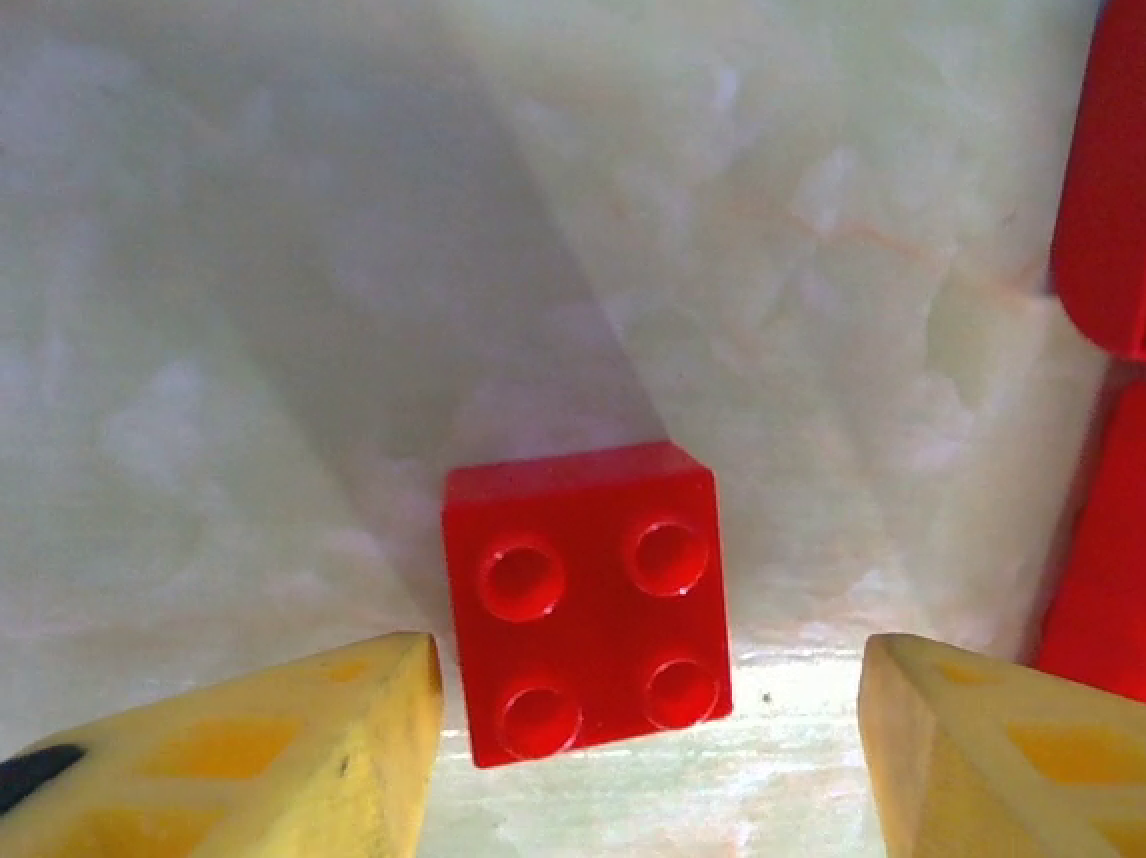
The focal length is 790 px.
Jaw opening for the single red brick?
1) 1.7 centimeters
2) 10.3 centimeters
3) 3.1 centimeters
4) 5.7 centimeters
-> 3) 3.1 centimeters
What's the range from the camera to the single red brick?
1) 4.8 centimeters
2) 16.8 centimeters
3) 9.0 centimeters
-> 3) 9.0 centimeters
